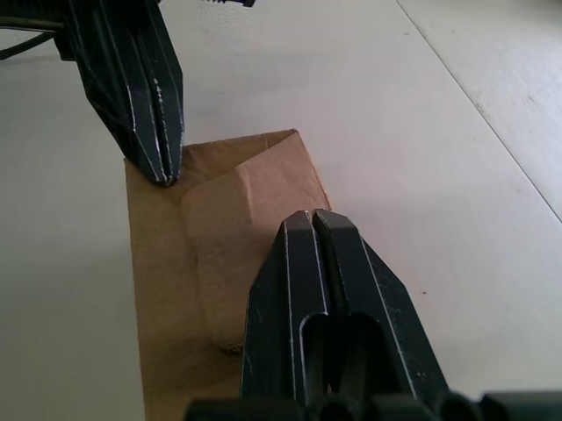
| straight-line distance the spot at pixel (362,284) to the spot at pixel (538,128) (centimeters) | 23 |
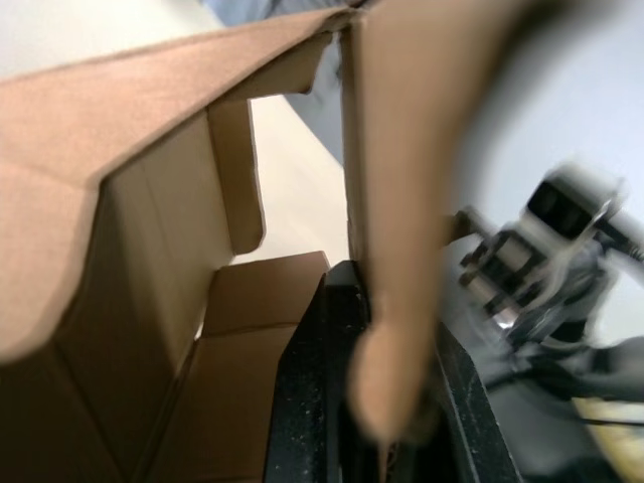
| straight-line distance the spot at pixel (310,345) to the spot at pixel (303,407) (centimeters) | 1 |
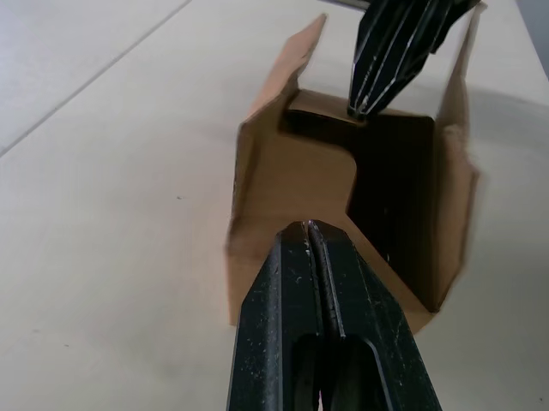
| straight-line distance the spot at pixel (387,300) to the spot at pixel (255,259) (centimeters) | 5 |
